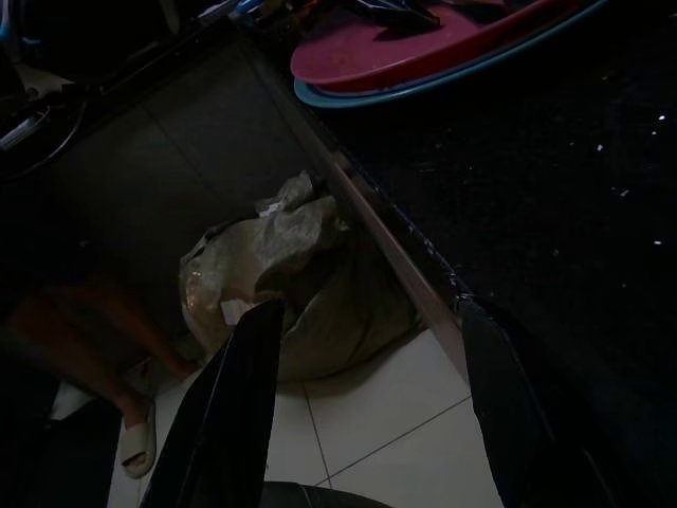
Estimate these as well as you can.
Input: Say which is nearer to the lens: the point at (x=460, y=78) or the point at (x=29, y=303).
a) the point at (x=460, y=78)
b) the point at (x=29, y=303)
Output: a
Input: Give me the range from the camera to the point at (x=593, y=132).
a) 44 millimeters
b) 66 millimeters
c) 99 millimeters
d) 149 millimeters
Output: d
Input: Which is more close to camera, the point at (x=418, y=92) or the point at (x=423, y=338)?
a) the point at (x=418, y=92)
b) the point at (x=423, y=338)
Output: a
Input: Tell me how far it is between the point at (x=312, y=121) and the point at (x=29, y=303).
a) 2202 millimeters
b) 1124 millimeters
c) 573 millimeters
Output: b
Input: From this vantage point, how far off is the point at (x=312, y=121)?
a) 555 millimeters
b) 379 millimeters
c) 812 millimeters
d) 259 millimeters
Output: d
